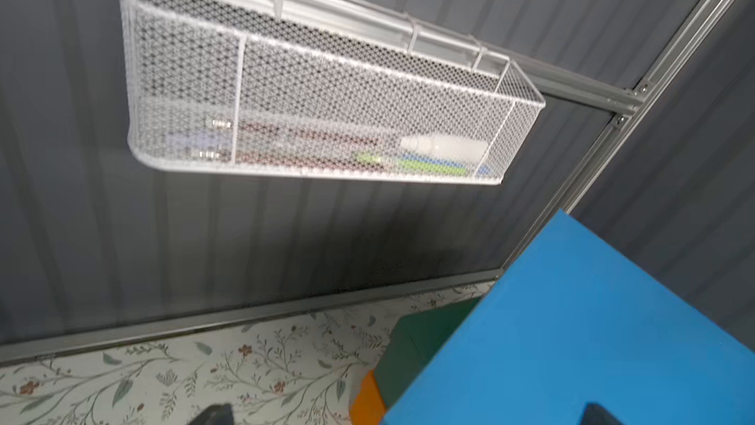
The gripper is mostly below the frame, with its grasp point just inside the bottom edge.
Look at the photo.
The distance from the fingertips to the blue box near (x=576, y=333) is 24 cm.
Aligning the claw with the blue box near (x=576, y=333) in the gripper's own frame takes 14 cm right and 12 cm down.
